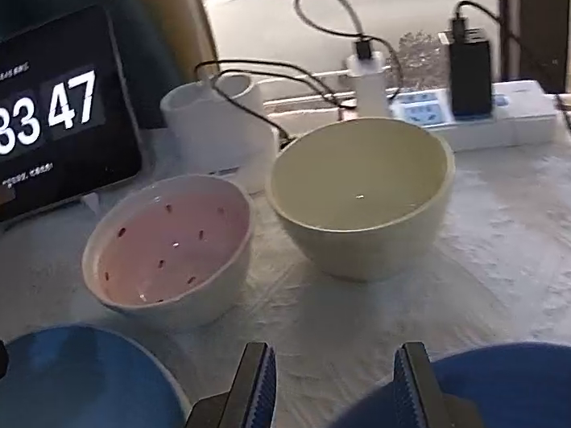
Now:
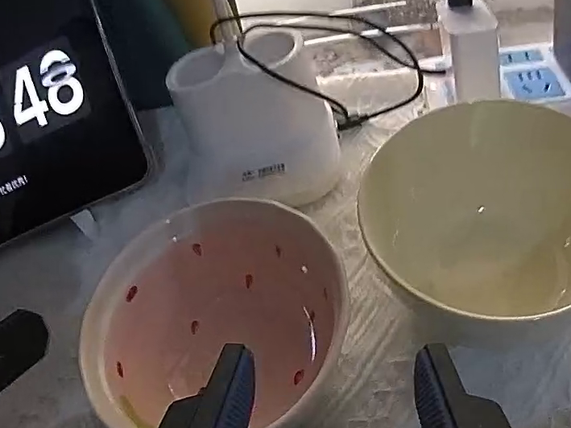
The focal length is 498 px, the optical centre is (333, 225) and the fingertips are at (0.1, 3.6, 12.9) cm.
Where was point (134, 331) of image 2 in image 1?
[119, 257]
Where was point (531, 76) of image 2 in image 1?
[422, 110]
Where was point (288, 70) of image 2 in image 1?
[246, 101]
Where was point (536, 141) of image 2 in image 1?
[398, 146]
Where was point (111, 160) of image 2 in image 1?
[116, 158]
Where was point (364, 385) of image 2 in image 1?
[267, 302]
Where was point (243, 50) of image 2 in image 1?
[215, 86]
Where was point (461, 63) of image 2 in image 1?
[359, 98]
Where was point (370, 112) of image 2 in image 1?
[304, 135]
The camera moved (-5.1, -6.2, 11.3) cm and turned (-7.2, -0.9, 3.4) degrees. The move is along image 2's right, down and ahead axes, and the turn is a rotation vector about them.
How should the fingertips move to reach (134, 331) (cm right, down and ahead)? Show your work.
Same point in image 1: (119, 257)
Lens distortion: large, but it mostly cancels out here
Without the rotation = (119, 257) rotated by (7.2, 0.9, -3.4) degrees = (129, 207)
Disparity in y = 207 - 331 = -124 px
Pixels from centre = 207 - 225 = -18 px
Depth = (focal length · move down - pixels from centre · move ahead) / disparity = (498 · (-6.2) - (-18) · 11.3) / (-124) = (-3087.6 - (-203.4)) / (-124) = -2884.2 / (-124) = 23.3 cm
Right of the camera ≈ -10.0 cm
Down from the camera ≈ 5.3 cm
Offset = (right, down, depth) - fingertips = (-10.0, 5.3, 23.3) - (0.1, 3.6, 12.9) = (-10.1, 1.7, 10.4) cm
Would closing now pinch that exact spot? no
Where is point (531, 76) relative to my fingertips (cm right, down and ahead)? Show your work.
Same point in image 1: (422, 110)
Lens distortion: too large to triangulate
Depth ≈ 29.7 cm
Right of the camera ≈ 13.0 cm
Down from the camera ≈ -9.8 cm
Offset = (right, down, depth) - fingertips = (13.0, -9.8, 29.7) - (0.1, 3.6, 12.9) = (12.9, -13.4, 16.8) cm
Would closing now pinch that exact spot? no
